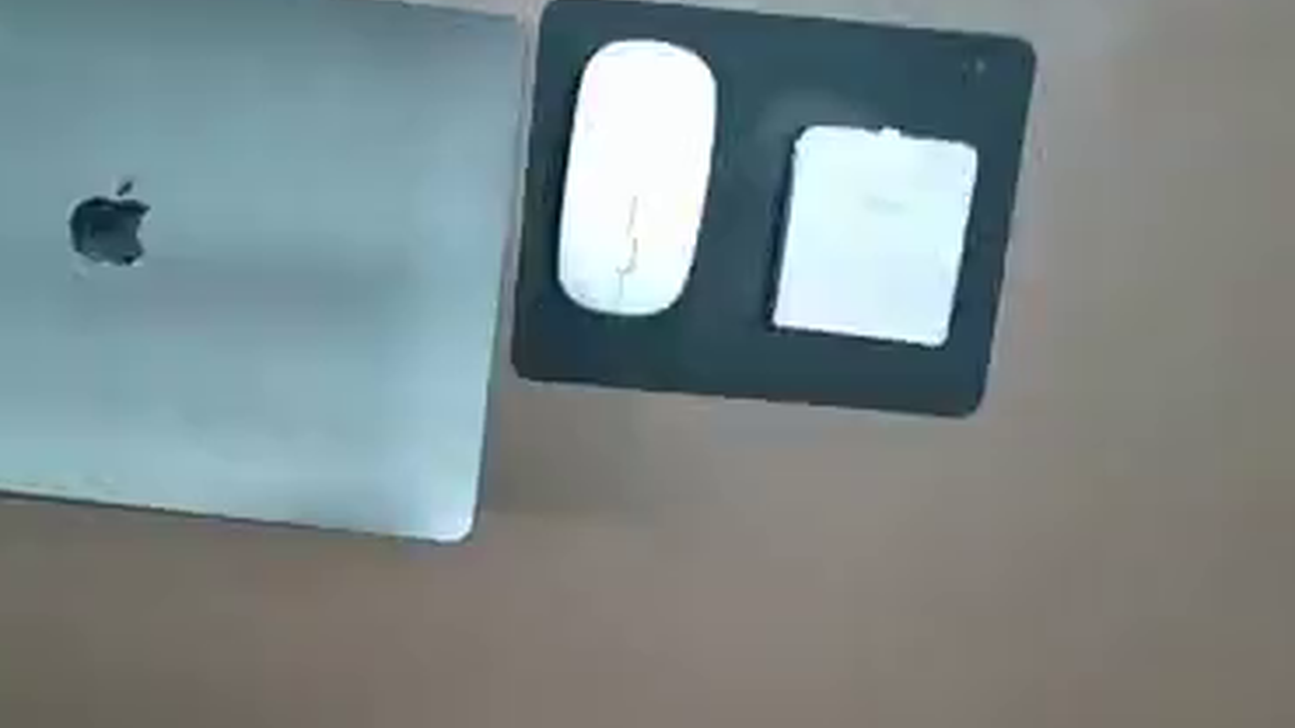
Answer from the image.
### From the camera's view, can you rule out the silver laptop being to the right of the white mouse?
yes

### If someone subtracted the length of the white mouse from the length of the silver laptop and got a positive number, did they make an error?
no

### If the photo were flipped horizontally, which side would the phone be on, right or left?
left

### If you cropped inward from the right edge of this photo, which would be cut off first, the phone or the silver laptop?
the phone

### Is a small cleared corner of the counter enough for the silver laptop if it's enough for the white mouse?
no

